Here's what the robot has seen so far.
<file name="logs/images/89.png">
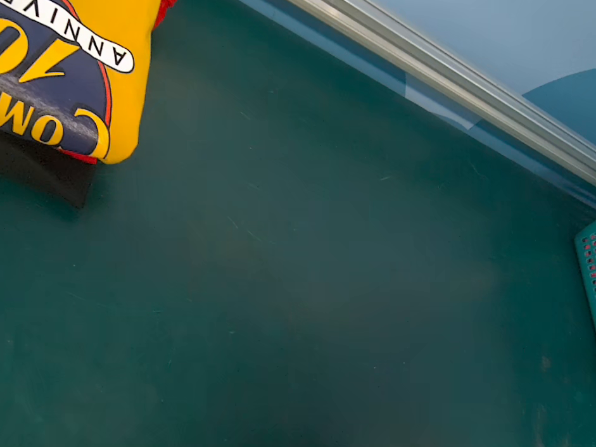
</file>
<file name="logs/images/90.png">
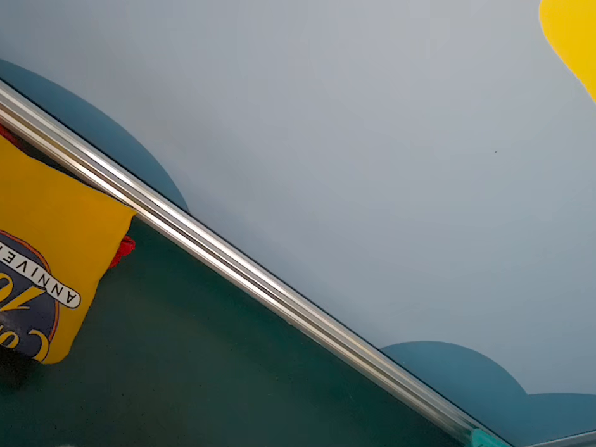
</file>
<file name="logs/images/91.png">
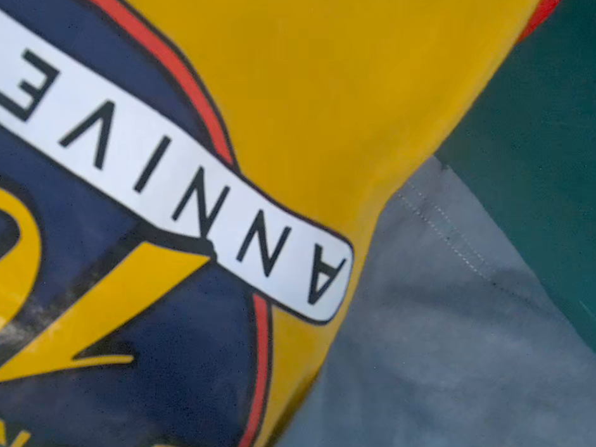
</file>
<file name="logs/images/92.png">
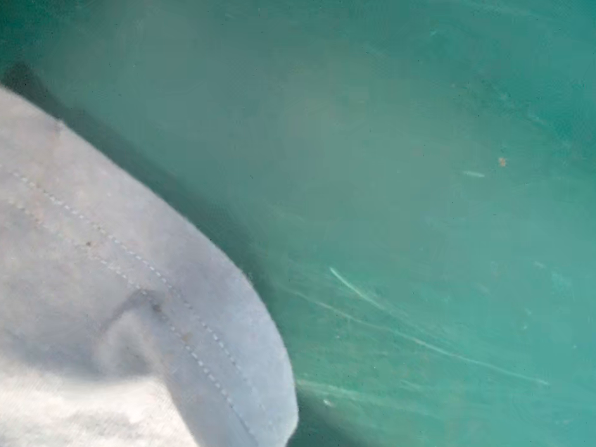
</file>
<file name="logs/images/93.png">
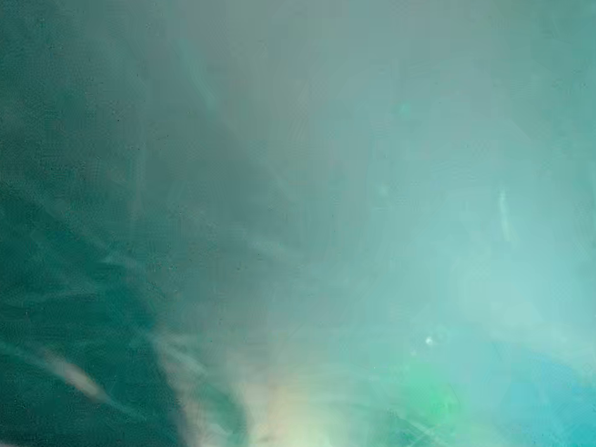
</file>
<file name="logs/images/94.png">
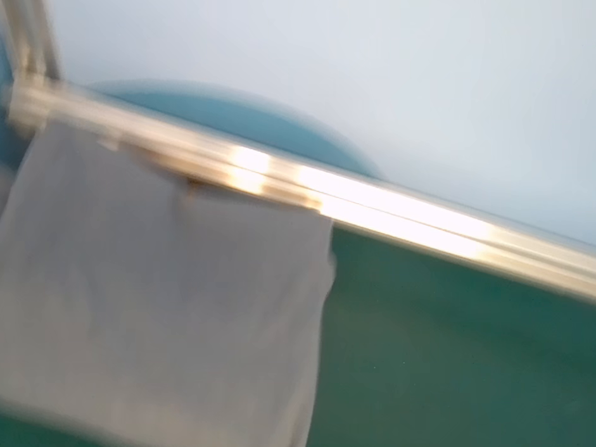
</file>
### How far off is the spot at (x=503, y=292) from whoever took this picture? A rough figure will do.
0.51 m

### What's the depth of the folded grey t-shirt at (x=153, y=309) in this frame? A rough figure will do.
0.30 m

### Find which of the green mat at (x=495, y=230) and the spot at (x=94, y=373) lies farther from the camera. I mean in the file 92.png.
the green mat at (x=495, y=230)

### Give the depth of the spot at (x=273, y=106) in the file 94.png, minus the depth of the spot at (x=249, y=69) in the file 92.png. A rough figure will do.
0.30 m

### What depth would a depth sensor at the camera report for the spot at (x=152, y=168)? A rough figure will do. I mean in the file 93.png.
0.06 m

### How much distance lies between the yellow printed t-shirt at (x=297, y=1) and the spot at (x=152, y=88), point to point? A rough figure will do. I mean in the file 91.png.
0.04 m

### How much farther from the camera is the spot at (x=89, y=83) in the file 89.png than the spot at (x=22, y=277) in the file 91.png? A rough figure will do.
0.18 m

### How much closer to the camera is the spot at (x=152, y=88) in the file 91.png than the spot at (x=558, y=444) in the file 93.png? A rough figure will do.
0.11 m

